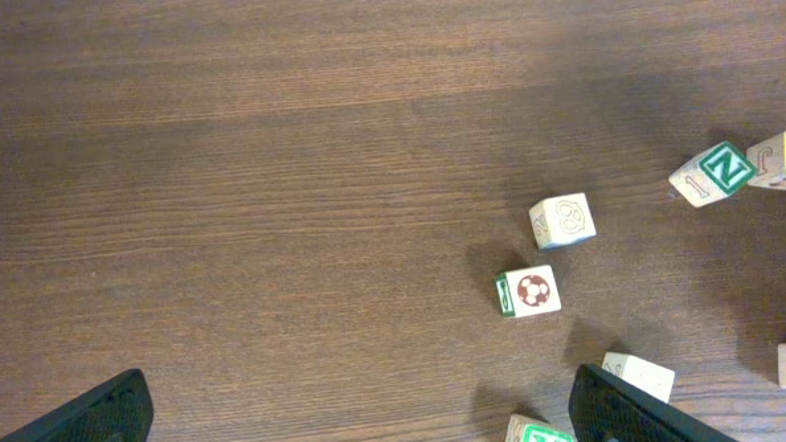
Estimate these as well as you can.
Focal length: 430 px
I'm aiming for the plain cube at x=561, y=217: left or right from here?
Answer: right
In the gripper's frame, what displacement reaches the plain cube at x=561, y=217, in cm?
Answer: 13.4 centimetres to the right, 4.2 centimetres down and 19.6 centimetres forward
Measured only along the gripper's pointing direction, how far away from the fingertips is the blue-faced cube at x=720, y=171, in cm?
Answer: approx. 21.3 centimetres
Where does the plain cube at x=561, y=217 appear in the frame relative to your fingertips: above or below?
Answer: above
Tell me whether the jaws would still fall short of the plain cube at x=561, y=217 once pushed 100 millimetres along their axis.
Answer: yes
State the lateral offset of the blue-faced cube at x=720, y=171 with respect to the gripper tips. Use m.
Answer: 0.245 metres to the right
